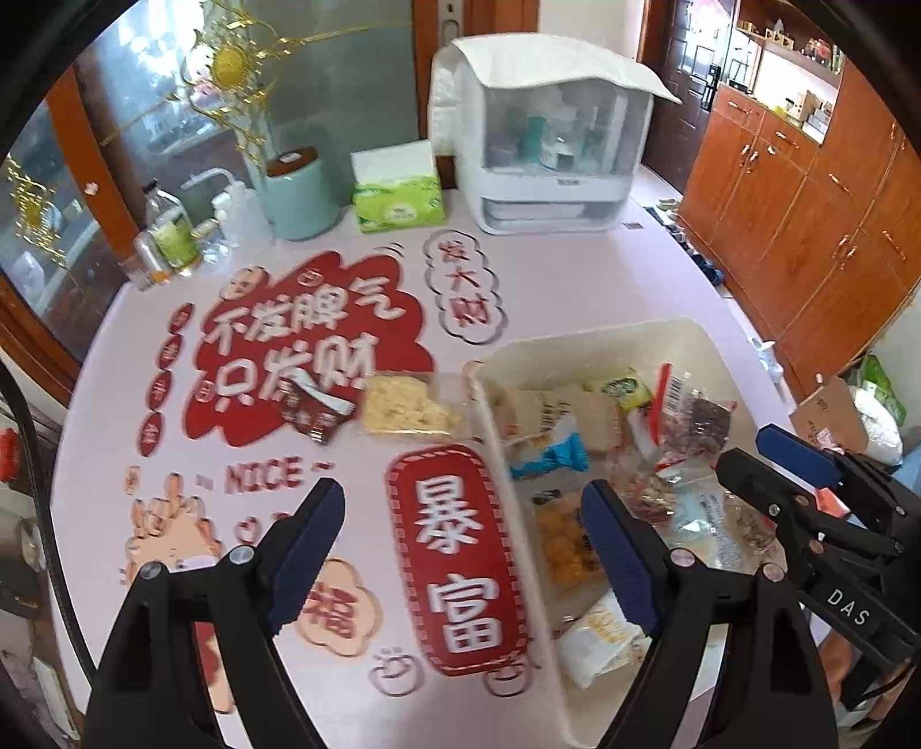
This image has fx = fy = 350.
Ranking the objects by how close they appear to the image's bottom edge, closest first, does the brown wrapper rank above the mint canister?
yes
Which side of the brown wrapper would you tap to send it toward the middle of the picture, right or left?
left
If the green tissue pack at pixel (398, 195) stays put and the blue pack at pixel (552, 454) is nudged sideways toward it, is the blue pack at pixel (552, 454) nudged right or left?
left
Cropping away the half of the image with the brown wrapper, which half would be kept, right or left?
right
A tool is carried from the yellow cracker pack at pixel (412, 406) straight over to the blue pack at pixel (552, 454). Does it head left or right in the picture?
right
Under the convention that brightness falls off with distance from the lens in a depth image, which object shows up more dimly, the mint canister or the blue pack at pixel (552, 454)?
the mint canister
